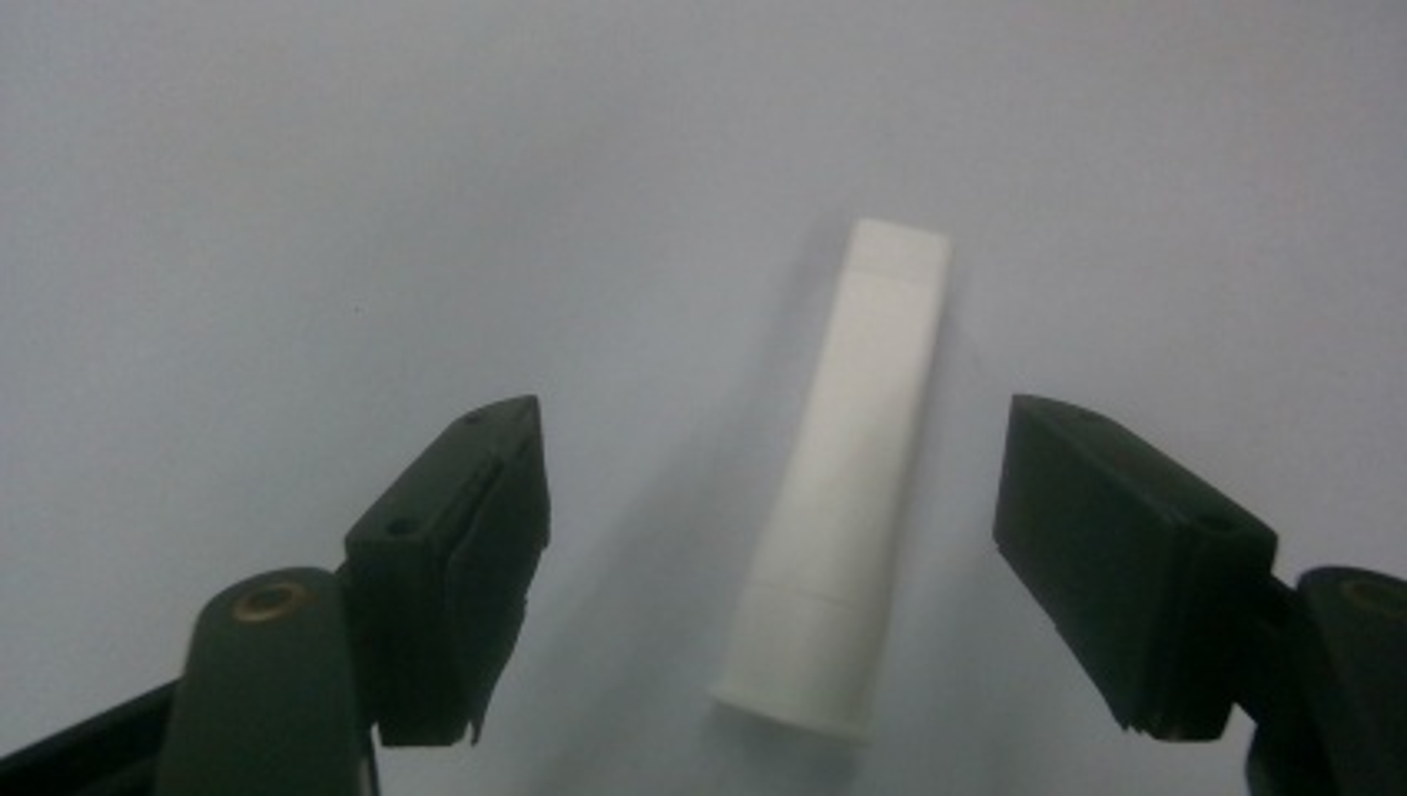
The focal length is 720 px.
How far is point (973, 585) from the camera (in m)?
0.133
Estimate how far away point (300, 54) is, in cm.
18.2
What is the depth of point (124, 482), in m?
0.147
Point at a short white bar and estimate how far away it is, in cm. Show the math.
Pixel: (847, 482)
Edges: (783, 724), (931, 232)
Span in the image = √((931 − 783)² + (724 − 232)²) = 514 px
Actual span ≈ 8.8 cm
Distance from the camera = focal length × actual span ÷ span in the image = 720 × 8.8 ÷ 514 = 12.3 cm
